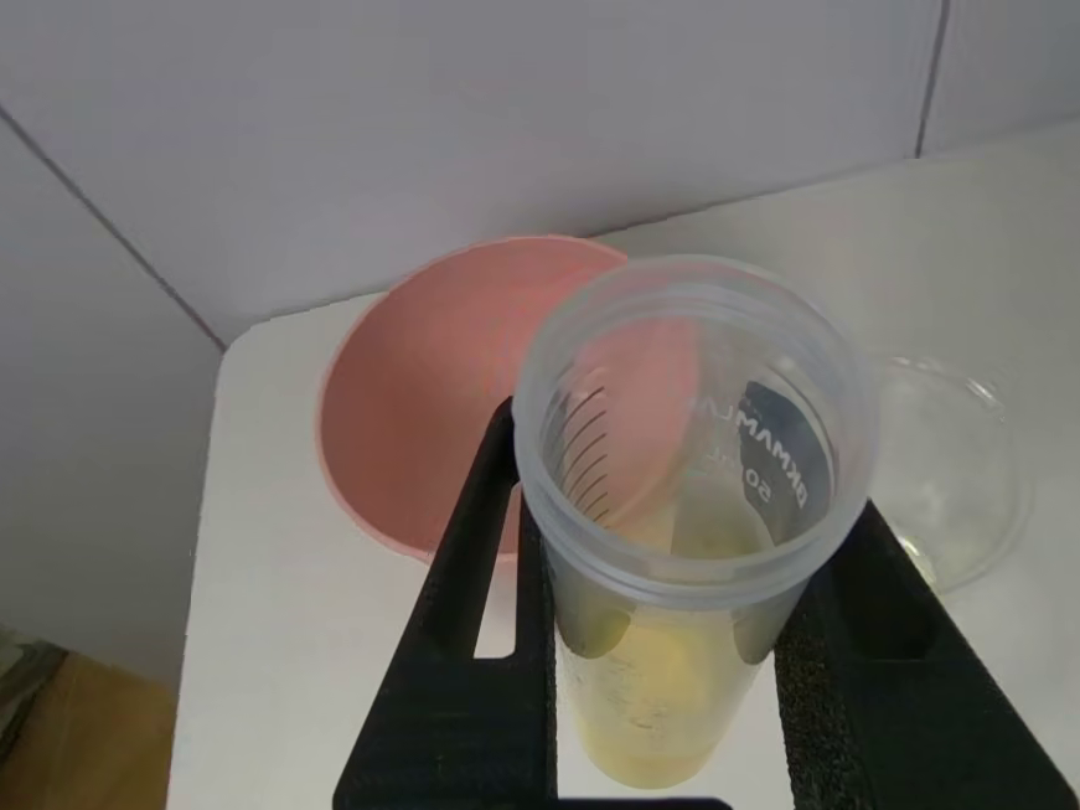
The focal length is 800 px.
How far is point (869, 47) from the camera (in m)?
0.365
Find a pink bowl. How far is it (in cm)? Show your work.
Location: (419, 380)
Edge pixels: (347, 510), (526, 237)
Size in pixels = √((526 − 347)² + (510 − 237)²) = 326 px
Actual size ≈ 13.7 cm
Depth = focal length × actual size / size in pixels = 800 × 13.7 / 326 = 33.6 cm
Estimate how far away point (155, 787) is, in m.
1.130
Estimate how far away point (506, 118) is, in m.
0.370
